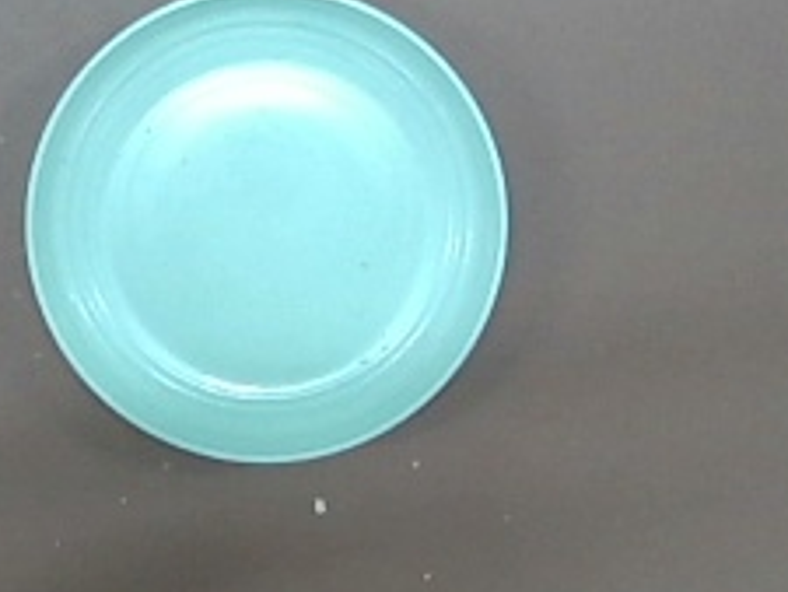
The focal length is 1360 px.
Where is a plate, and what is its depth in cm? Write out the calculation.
Pixel: (267, 180)
Edges: (98, 55), (435, 392)
Apparent size = sqrt((435 - 98)^2 + (392 - 55)^2) = 477 px
Actual size ≈ 19.9 cm
Depth = focal length * actual size / apparent size = 1360 * 19.9 / 477 = 56.7 cm
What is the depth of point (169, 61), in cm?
56.2
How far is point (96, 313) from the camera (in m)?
0.578
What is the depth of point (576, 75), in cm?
57.9
